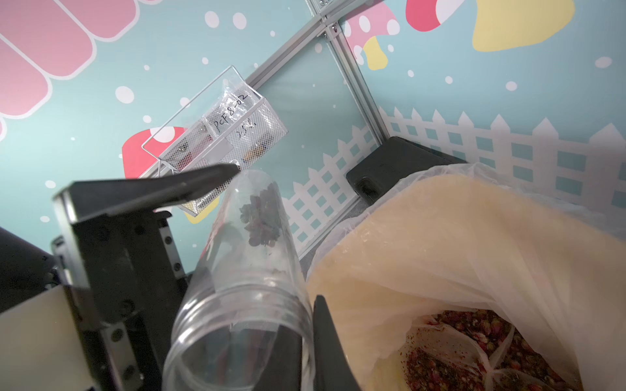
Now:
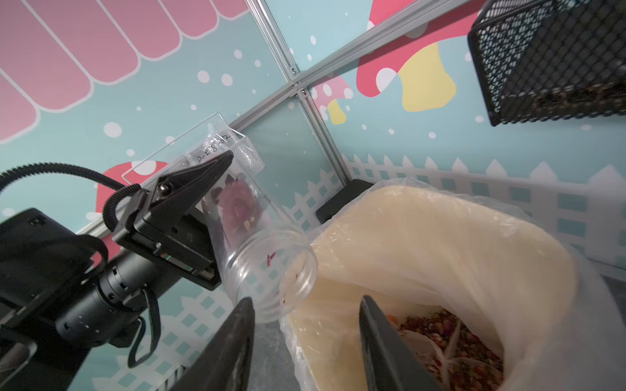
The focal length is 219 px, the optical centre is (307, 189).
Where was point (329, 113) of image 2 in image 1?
[365, 56]
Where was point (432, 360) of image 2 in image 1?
[474, 362]
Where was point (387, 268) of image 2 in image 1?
[432, 274]
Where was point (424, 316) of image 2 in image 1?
[467, 311]
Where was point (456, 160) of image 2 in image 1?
[543, 121]
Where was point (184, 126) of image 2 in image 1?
[197, 84]
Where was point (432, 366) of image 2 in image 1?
[472, 368]
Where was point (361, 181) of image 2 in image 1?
[401, 139]
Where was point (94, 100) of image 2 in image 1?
[99, 61]
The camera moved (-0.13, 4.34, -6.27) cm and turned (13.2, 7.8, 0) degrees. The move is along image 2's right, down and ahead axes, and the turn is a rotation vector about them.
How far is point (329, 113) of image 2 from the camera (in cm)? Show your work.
Match in image 1: (365, 56)
Lens distortion: small, but non-square pixels can throw off triangulation
Depth by eye ≈ 66.2 cm
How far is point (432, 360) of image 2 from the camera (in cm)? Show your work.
Match in image 1: (474, 362)
Lens distortion: small, but non-square pixels can throw off triangulation
Depth by eye ≈ 32.2 cm
